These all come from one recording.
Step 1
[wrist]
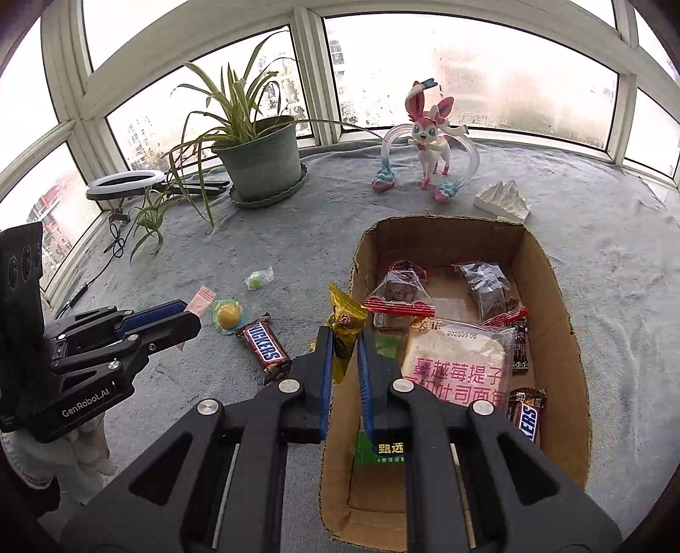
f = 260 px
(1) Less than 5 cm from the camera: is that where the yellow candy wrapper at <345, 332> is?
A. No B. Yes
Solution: A.
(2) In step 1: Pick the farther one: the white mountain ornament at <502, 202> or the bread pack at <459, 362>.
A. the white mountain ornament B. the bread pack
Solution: A.
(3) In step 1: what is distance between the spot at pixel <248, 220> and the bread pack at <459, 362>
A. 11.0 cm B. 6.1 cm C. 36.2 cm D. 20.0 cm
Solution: C.
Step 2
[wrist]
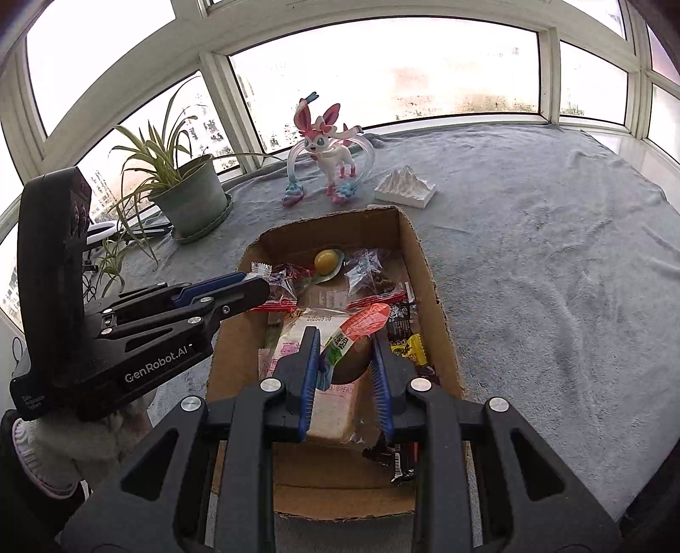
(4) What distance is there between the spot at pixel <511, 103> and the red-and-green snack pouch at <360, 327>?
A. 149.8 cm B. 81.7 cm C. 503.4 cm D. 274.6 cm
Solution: B.
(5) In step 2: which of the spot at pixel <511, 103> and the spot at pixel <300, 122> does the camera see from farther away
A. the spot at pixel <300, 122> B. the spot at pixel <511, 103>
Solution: B.
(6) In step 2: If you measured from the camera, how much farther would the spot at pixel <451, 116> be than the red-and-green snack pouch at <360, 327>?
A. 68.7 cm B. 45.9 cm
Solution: B.
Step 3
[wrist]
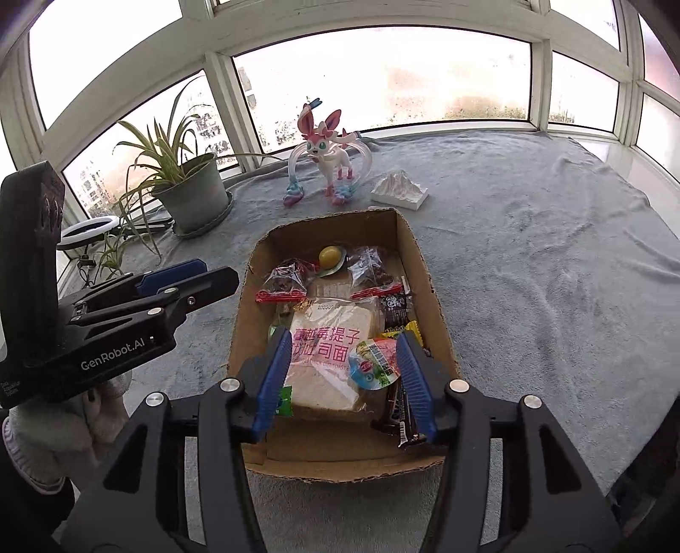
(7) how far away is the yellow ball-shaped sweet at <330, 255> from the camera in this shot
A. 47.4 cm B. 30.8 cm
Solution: B.
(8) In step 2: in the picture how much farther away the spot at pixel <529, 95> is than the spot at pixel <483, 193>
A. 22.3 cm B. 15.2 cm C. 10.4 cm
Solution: B.
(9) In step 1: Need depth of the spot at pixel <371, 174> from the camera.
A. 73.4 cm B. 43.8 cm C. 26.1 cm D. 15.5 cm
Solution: B.
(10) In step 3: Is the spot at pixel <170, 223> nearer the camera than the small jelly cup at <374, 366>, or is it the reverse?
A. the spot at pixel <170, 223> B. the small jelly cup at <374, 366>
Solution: B.
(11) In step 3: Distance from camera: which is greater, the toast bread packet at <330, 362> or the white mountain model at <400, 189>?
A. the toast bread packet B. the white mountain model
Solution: B.
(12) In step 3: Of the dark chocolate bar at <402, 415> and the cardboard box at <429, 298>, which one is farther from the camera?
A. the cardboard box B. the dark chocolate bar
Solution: A.
